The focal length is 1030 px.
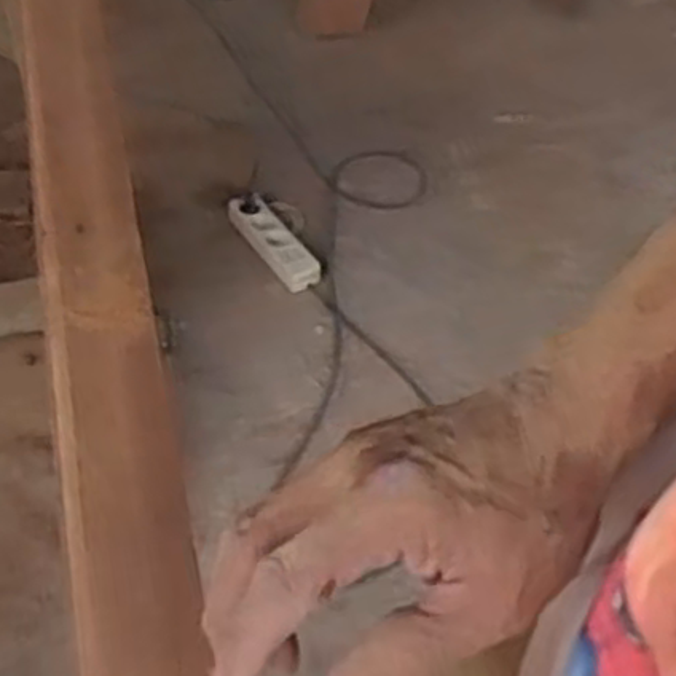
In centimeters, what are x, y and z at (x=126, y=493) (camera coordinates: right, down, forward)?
(-9.0, 6.5, 44.2)

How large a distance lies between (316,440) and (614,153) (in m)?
0.800

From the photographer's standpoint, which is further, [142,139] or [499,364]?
[142,139]

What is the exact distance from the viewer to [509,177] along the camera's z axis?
1830mm

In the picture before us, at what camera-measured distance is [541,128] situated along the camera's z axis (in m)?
1.903

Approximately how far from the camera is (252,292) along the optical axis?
1648 millimetres

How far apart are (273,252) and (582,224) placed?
1.713 ft

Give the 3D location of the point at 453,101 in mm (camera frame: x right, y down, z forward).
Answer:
(219, -449, 1942)

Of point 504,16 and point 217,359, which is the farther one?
point 504,16

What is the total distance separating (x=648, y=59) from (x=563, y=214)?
0.448m

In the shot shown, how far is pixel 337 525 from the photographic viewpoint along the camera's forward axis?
0.339 meters

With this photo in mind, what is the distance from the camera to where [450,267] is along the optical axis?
1.711 m

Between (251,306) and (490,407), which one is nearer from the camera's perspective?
(490,407)

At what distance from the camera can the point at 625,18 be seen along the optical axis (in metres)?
2.069

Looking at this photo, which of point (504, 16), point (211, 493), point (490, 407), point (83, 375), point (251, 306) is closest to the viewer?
point (490, 407)

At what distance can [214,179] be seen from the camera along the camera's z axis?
177.4 cm

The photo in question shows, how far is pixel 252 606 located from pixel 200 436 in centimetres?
119.4

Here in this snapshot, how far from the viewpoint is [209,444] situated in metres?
1.518

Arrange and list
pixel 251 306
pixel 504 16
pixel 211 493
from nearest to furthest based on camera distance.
pixel 211 493, pixel 251 306, pixel 504 16

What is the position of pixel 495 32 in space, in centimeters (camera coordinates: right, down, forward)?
(31.5, -61.1, 204.1)

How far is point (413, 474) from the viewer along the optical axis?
1.126 feet

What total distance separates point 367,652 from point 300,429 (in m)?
1.149

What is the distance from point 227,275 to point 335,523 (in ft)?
4.410
